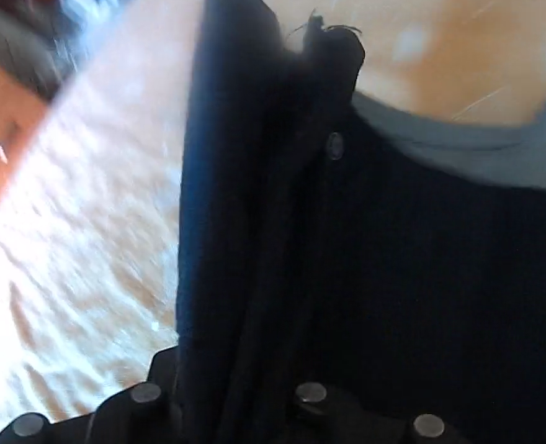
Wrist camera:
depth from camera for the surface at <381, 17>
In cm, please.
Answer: ~27.4 cm
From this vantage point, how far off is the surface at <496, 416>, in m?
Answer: ~0.136 m
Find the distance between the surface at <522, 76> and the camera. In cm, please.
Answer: ~18.9 cm
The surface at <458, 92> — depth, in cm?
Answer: ~21.2 cm
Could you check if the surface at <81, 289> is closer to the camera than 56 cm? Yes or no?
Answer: yes
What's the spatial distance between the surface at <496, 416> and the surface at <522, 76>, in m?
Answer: ~0.192 m
